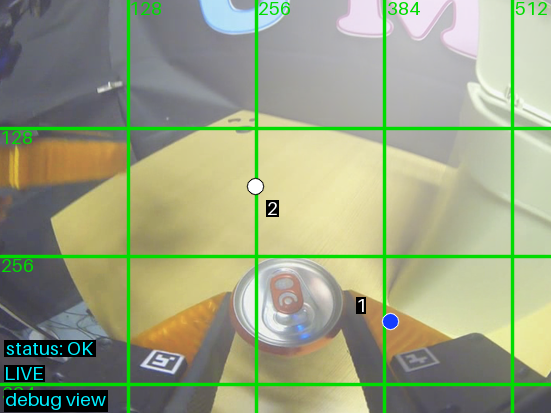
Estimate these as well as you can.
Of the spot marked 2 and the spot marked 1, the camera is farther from the spot marked 2.
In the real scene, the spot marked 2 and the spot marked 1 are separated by 42.2 cm, point to point.
